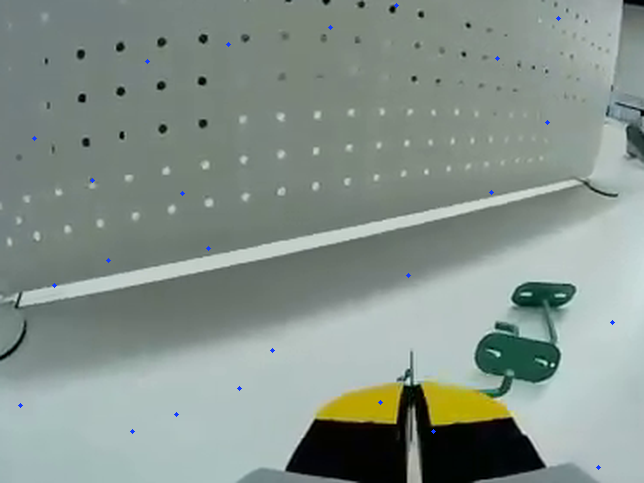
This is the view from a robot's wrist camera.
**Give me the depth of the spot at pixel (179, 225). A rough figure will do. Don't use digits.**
nine inches

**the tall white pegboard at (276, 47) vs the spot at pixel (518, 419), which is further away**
the tall white pegboard at (276, 47)

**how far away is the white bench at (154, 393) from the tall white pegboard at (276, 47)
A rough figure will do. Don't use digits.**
eight inches

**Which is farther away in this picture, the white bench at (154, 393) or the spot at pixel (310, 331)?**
the spot at pixel (310, 331)

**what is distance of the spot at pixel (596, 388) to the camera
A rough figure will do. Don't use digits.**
six inches

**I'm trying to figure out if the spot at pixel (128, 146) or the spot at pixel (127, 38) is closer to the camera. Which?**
the spot at pixel (127, 38)

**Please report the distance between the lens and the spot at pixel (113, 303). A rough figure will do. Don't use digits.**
nine inches

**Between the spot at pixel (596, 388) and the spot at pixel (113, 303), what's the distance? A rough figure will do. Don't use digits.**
twelve inches

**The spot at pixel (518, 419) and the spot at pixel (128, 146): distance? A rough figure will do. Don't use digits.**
ten inches

